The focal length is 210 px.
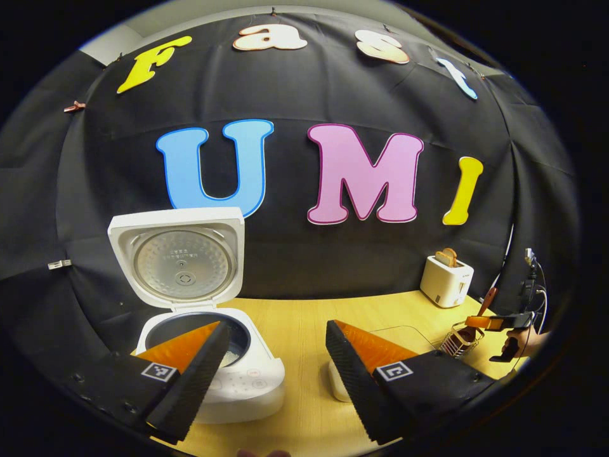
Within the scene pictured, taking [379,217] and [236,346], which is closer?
[236,346]

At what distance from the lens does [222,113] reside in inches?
17.07

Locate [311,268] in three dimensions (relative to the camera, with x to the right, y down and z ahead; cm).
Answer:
(2.3, 14.5, 64.4)

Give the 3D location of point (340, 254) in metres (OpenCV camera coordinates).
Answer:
(0.117, 0.093, 0.631)

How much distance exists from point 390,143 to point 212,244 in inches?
20.76

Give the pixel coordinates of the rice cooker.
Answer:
(227, 374)

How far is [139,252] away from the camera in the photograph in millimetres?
267

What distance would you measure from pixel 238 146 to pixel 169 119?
0.835 ft

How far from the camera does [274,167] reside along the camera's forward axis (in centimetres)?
49.9

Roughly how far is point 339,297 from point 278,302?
8.96 inches

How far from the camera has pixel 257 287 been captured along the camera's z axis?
26.34 inches

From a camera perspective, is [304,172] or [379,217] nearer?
[304,172]

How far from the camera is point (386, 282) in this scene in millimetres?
700

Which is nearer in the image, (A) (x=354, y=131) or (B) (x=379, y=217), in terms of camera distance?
(A) (x=354, y=131)

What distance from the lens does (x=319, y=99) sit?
1.461 ft

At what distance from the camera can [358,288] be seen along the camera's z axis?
701mm

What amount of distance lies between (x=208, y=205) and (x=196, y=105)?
13.71 inches

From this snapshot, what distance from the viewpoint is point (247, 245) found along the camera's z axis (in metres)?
0.576
